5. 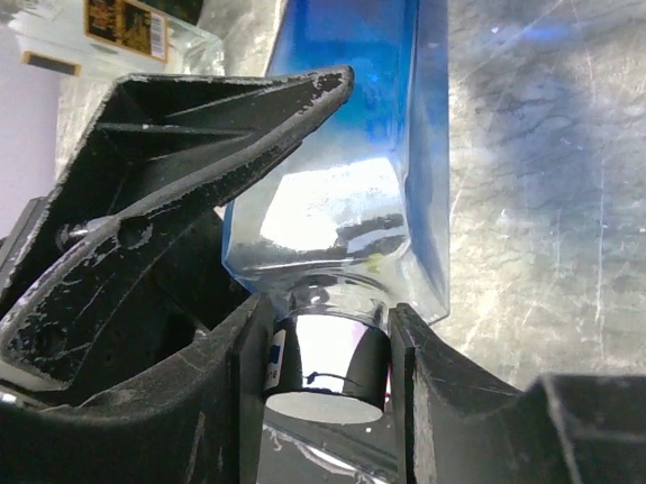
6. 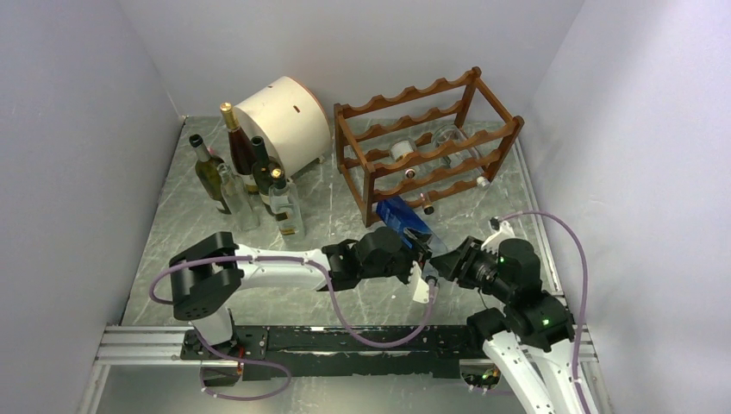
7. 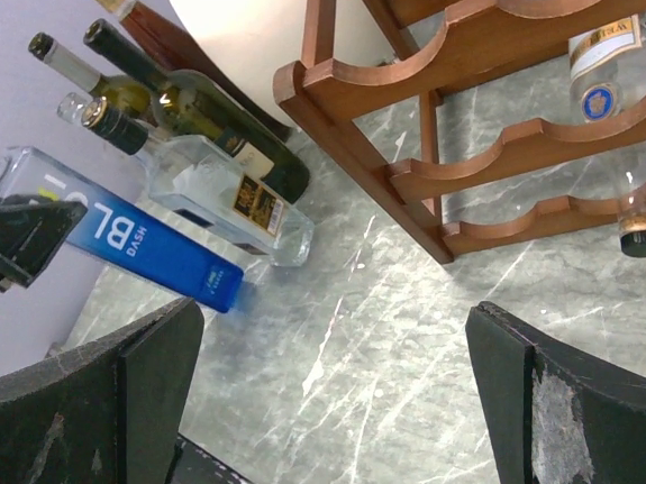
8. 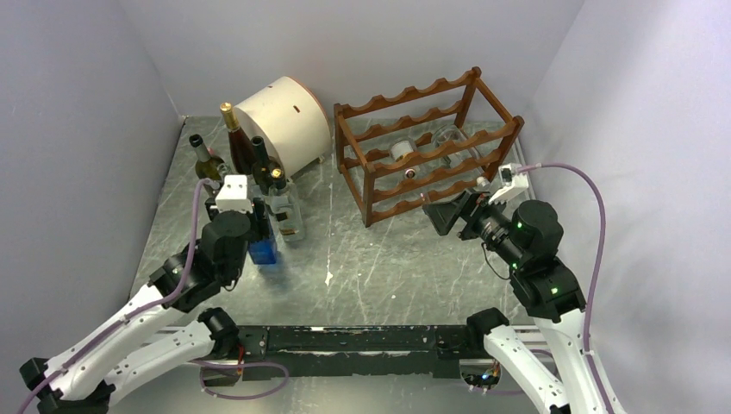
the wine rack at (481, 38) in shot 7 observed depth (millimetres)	249
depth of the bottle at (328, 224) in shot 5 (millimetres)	127
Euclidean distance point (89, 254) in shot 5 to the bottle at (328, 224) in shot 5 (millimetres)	60
